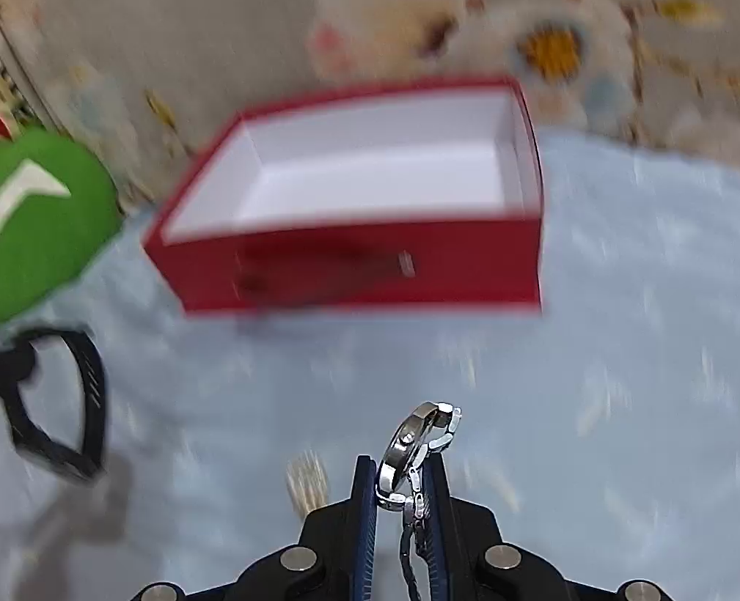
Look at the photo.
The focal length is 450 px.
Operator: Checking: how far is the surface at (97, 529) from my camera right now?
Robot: 231 mm
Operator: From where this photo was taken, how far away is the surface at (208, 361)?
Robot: 351 mm
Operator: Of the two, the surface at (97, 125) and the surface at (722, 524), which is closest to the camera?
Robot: the surface at (722, 524)
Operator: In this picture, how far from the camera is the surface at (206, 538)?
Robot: 220 mm
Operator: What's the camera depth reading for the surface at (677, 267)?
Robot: 338 mm
